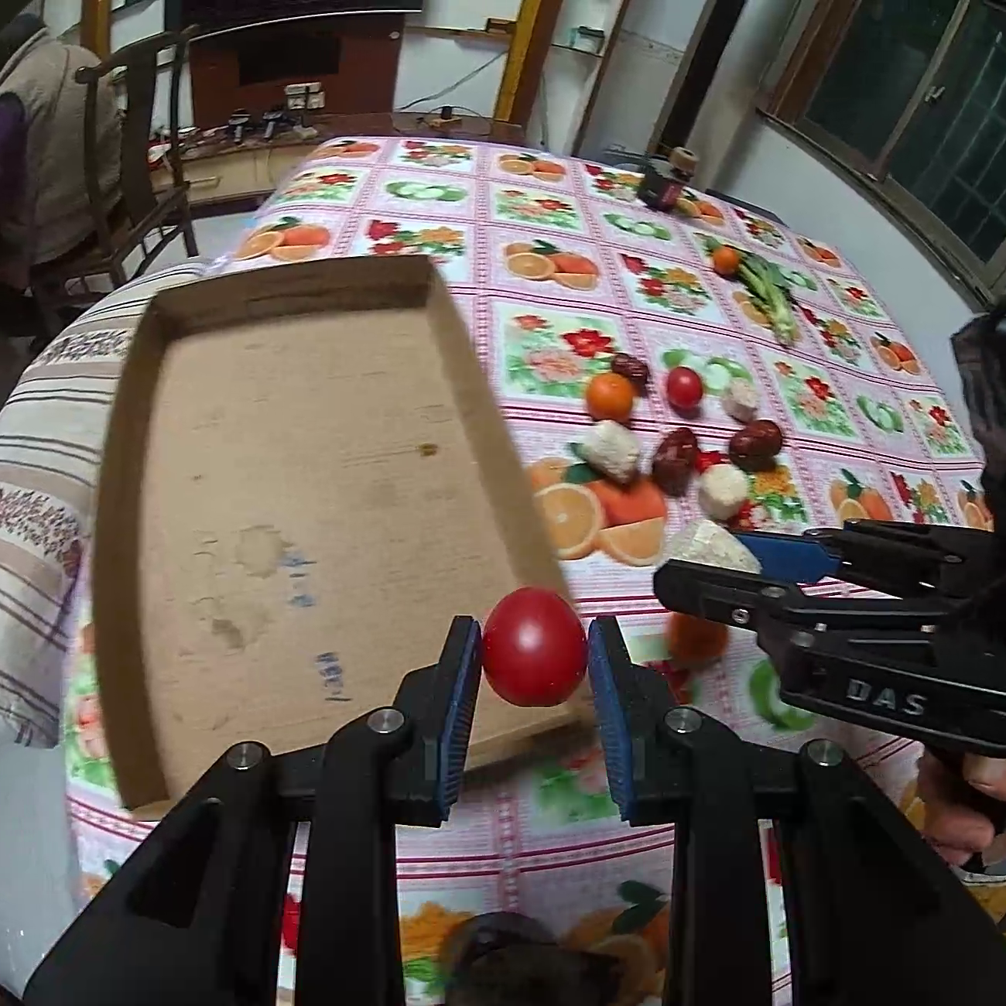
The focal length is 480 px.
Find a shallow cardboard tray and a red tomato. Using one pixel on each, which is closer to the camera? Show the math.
Shallow cardboard tray: pixel (170, 326), depth ≈ 24.0 cm
Red tomato: pixel (535, 647), depth ≈ 11.6 cm
Depths: 11.6 < 24.0
Answer: red tomato
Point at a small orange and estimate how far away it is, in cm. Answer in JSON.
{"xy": [700, 639], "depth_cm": 22.6}
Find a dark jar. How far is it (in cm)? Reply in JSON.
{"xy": [665, 183], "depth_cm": 49.0}
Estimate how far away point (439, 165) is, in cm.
45.9
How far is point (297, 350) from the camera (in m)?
0.270
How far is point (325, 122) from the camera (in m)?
1.483
